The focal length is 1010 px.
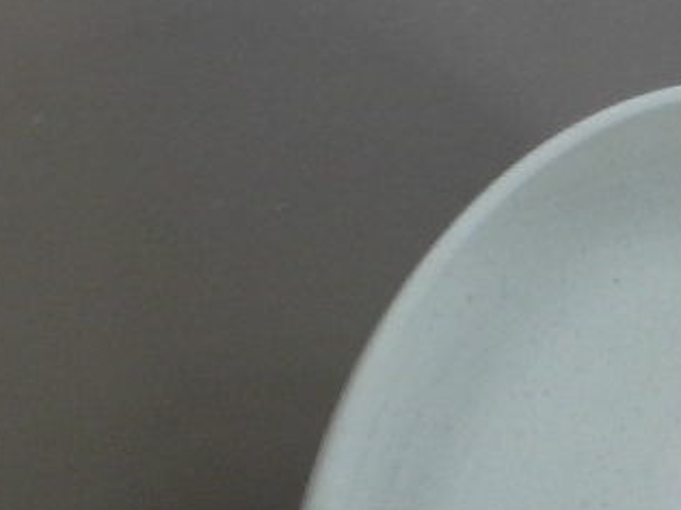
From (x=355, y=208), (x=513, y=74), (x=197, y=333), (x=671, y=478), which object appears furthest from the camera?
(x=513, y=74)

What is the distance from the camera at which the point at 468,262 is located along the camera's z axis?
0.191 metres

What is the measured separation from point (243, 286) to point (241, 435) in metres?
0.037

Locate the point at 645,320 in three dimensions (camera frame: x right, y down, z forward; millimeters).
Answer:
(62, 13, 219)

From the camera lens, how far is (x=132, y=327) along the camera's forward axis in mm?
242

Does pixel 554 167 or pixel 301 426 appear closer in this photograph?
pixel 554 167

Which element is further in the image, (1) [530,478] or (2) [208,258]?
(2) [208,258]

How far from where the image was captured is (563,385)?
21.1 centimetres

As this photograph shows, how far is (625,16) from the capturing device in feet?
1.023

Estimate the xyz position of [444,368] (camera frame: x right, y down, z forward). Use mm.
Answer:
(19, 21, 195)

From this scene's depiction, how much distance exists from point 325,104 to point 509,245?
93mm

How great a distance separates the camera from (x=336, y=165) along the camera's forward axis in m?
0.272

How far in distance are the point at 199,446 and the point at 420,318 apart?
0.278 ft

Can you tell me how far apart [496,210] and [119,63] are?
10.8 centimetres

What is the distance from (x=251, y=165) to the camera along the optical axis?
26.1cm

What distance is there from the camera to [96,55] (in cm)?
24.4

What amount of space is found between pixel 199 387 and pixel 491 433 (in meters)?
0.077

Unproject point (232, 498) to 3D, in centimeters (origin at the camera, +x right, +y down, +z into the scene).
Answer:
(-2.7, 5.9, 25.0)

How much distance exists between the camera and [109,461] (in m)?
0.236

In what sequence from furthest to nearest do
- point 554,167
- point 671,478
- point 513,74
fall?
1. point 513,74
2. point 671,478
3. point 554,167

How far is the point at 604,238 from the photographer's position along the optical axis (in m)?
0.210

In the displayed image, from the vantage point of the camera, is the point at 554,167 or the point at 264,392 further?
the point at 264,392

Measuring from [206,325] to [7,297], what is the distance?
0.050 meters
